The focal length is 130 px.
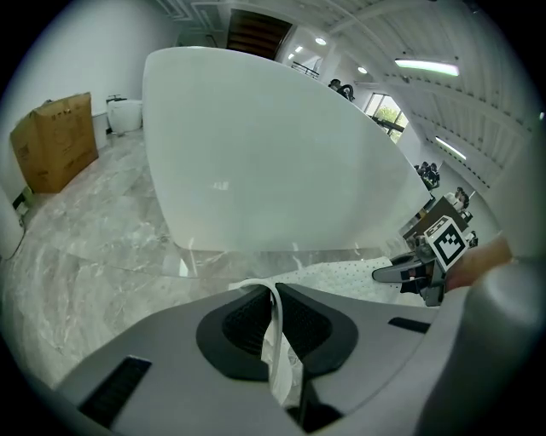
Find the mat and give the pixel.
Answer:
(341,274)

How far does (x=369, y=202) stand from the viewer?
45.5 cm

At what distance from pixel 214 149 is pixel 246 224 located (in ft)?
0.816

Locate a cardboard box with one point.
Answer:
(55, 140)

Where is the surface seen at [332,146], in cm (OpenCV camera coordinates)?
(13.9, -17.0, 26.4)

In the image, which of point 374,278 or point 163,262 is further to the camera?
point 163,262

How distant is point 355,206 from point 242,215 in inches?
16.74

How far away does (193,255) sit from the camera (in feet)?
1.464

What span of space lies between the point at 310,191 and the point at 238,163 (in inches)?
8.57

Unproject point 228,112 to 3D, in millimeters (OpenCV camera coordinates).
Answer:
(-80, -189, 185)

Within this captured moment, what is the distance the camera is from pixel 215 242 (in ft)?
1.481

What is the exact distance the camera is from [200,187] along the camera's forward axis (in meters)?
0.291

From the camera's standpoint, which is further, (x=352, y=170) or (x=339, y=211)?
(x=339, y=211)

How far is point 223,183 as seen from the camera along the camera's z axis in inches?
11.71

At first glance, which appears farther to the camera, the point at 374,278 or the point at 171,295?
the point at 171,295

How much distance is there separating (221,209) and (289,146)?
0.808 feet

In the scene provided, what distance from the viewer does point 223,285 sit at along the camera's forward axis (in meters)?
0.409

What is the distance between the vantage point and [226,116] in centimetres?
18.9

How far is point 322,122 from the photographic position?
21.4 cm
